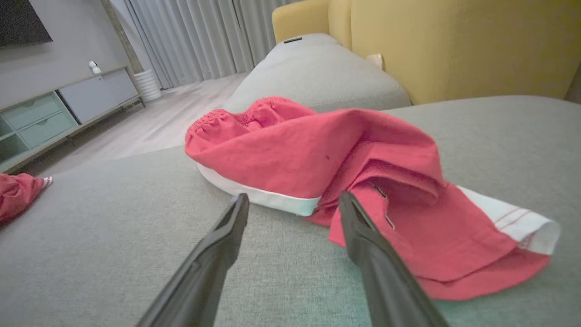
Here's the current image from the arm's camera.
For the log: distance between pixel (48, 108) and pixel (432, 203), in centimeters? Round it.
Looks like 266 centimeters.
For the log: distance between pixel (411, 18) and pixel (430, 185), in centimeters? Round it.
Looks like 62 centimeters.
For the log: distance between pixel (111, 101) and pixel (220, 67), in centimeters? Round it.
Looks like 175 centimeters.
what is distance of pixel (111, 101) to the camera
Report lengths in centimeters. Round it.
Looks like 232 centimeters.
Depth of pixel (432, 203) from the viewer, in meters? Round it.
I'd say 0.16 meters.
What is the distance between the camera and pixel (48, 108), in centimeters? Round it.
That's 172 centimeters.
